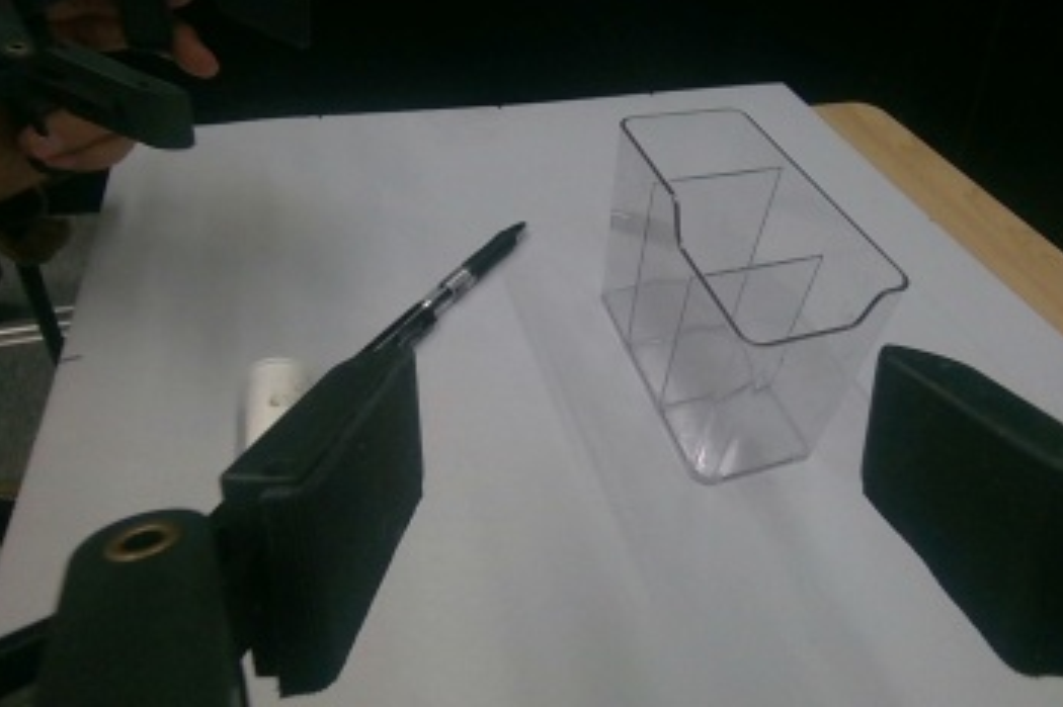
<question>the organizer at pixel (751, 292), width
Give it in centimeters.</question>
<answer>13.9 centimeters</answer>
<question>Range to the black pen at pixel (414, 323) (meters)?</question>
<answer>0.323 meters</answer>
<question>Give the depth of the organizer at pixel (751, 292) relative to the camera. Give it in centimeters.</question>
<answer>26.8 centimeters</answer>
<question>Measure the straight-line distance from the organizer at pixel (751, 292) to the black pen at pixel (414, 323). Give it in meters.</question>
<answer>0.160 meters</answer>
